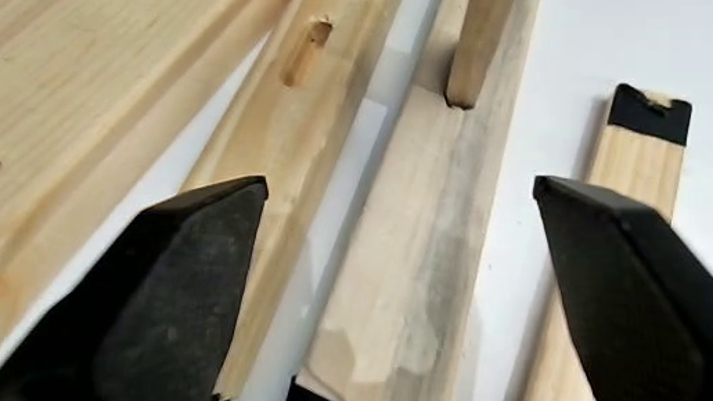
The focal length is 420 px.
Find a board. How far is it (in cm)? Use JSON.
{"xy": [284, 125], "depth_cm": 13.0}
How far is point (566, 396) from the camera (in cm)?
10.1
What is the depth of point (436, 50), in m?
0.15
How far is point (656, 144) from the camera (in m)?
0.13
